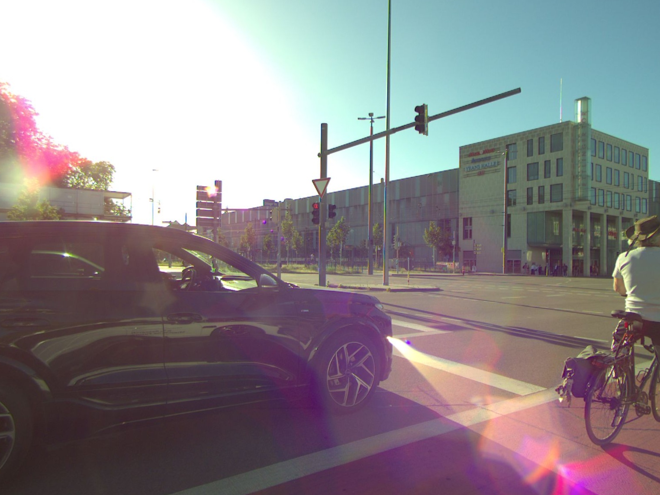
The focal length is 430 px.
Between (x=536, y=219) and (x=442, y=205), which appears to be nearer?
(x=536, y=219)

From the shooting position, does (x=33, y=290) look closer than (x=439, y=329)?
Yes

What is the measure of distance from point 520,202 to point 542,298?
5706cm

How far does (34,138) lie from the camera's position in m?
47.1

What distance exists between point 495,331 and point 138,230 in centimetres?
709

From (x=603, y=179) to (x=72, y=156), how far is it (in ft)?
271

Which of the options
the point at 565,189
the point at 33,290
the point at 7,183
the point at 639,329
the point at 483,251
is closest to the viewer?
the point at 33,290

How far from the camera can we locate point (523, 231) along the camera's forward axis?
219ft

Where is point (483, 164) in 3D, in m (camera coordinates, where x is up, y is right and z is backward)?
(13.16, 25.03, -72.11)

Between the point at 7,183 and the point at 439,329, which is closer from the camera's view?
the point at 439,329

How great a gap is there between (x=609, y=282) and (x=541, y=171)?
225 ft

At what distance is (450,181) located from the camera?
77.0 meters

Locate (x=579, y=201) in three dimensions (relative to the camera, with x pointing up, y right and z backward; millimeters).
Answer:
(6430, 36289, -64802)

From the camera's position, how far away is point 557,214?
6751 centimetres

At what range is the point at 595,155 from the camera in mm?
67797

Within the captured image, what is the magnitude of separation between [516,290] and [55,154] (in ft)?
178

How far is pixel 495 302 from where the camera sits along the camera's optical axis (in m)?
13.3

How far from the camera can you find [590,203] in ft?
219

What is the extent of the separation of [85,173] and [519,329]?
67103mm

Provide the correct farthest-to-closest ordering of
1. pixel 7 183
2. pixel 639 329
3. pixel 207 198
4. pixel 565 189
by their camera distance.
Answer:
pixel 565 189
pixel 7 183
pixel 207 198
pixel 639 329

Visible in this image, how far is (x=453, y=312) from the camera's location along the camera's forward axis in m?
10.7

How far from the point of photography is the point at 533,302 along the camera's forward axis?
13.6 meters

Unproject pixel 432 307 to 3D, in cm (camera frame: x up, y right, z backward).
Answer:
(-152, 269, -1145)
